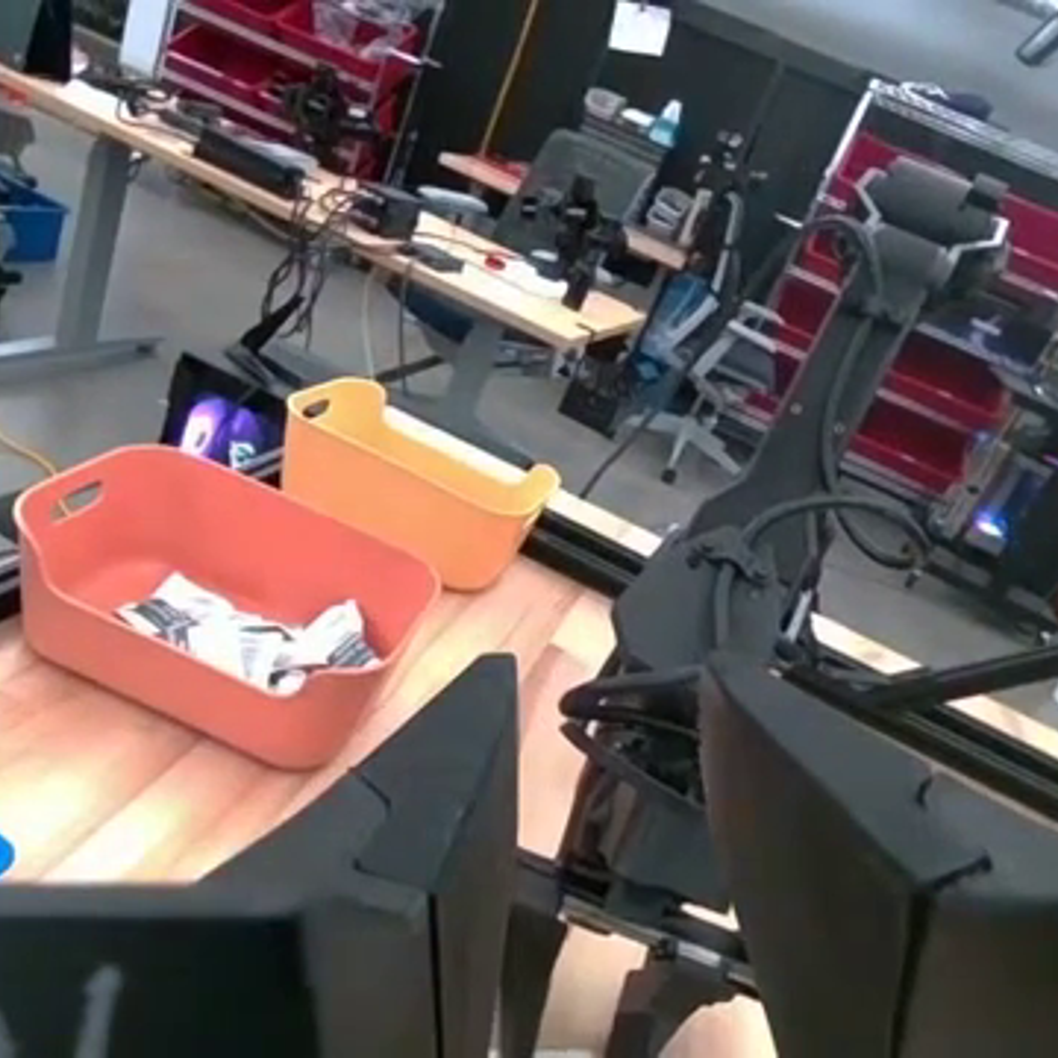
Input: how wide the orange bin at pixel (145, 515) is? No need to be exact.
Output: 0.20 m
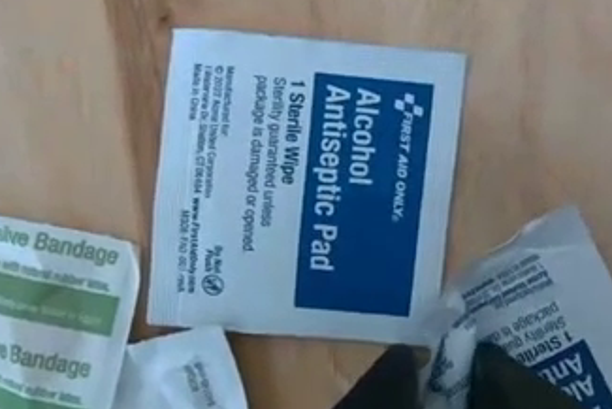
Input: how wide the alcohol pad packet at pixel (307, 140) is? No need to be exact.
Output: 0.05 m
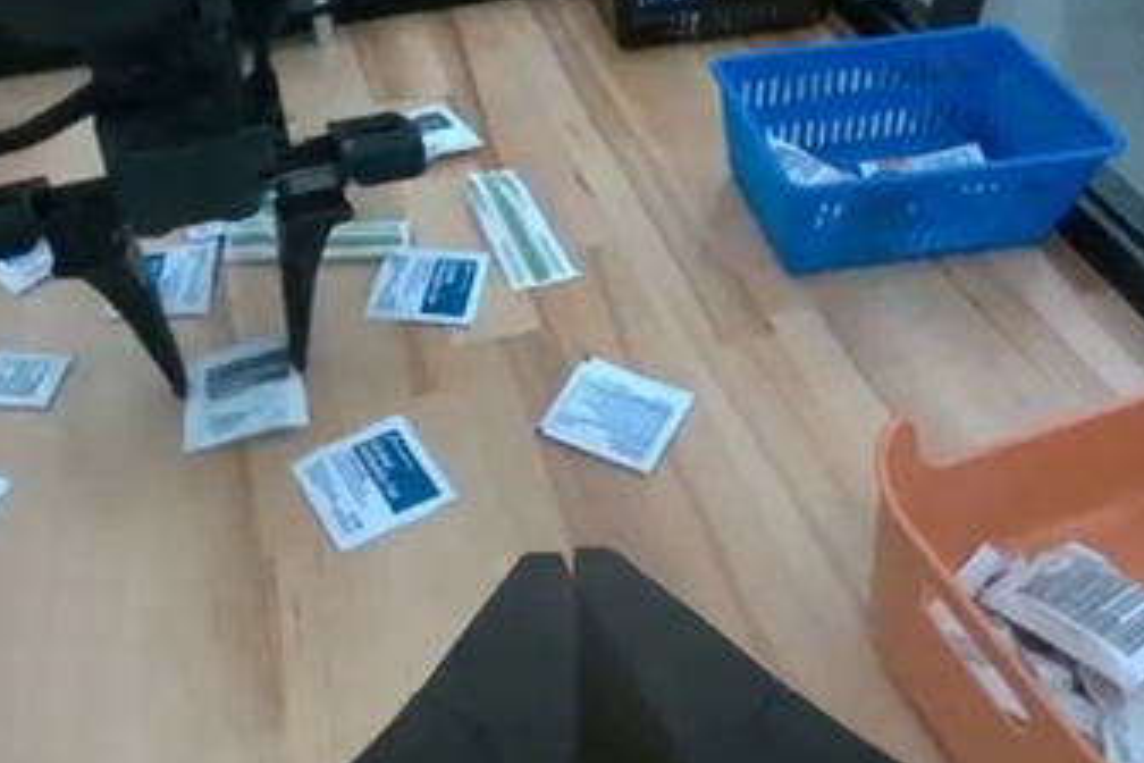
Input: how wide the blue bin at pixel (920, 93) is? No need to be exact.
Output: 0.16 m
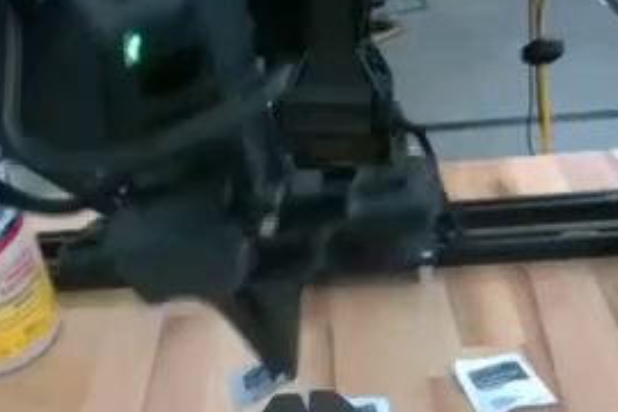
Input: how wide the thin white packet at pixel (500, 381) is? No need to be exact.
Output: 0.05 m
